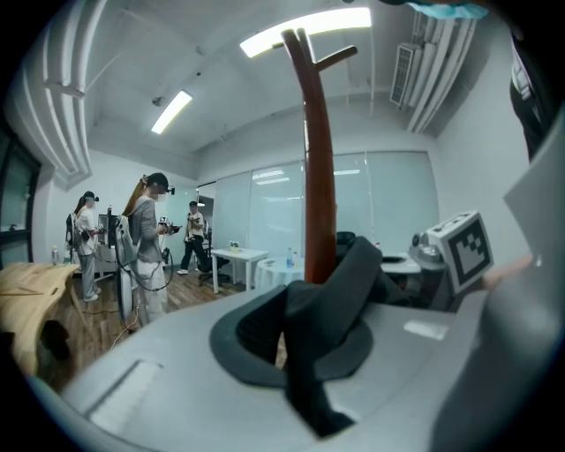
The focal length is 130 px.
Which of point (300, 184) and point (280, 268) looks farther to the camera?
point (300, 184)

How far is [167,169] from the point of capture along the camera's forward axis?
2.72 meters

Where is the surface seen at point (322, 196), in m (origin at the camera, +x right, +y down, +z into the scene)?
(0.037, -0.024, 0.121)

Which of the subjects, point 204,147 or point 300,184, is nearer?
point 300,184

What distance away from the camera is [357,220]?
1876mm

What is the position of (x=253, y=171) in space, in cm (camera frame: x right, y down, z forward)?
(-62.8, -107.2, 268.5)

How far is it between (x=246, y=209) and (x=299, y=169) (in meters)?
1.32

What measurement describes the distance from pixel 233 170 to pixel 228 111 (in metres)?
1.30

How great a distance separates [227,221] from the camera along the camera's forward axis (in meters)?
2.91

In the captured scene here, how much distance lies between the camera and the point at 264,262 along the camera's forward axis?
5.550 ft

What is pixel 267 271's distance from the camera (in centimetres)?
141.5

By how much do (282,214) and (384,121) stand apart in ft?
8.45

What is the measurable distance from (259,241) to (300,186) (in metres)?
1.27

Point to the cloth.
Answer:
(354, 282)

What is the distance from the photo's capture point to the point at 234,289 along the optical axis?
7.638 ft

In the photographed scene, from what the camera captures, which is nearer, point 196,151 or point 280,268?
point 280,268

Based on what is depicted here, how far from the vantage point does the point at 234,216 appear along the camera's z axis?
282.5 cm

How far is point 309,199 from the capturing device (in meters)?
0.13
